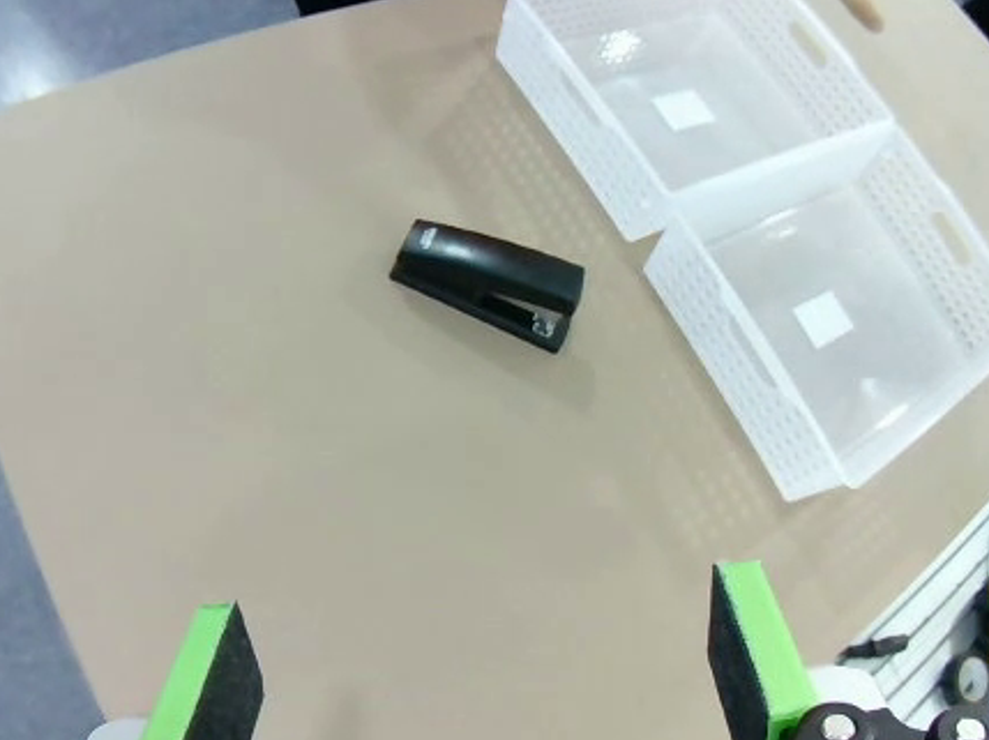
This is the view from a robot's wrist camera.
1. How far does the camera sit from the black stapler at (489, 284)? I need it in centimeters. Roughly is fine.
Approx. 50 cm.
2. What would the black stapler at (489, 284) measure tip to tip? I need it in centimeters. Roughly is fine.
Approx. 11 cm.
